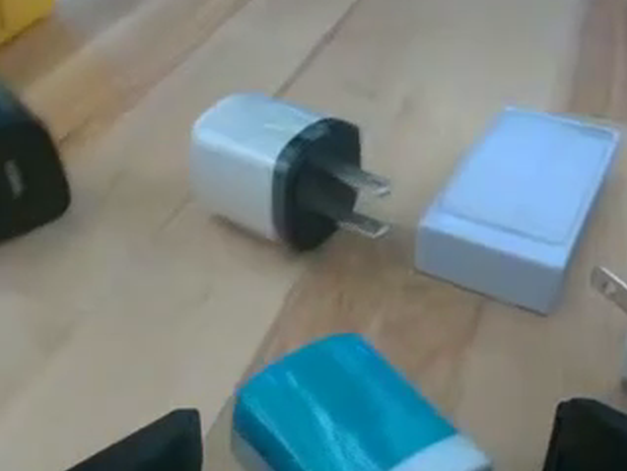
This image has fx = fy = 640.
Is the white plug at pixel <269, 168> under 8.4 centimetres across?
Yes.
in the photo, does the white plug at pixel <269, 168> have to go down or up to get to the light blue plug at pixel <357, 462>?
down
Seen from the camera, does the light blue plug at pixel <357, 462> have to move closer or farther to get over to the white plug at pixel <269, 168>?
farther
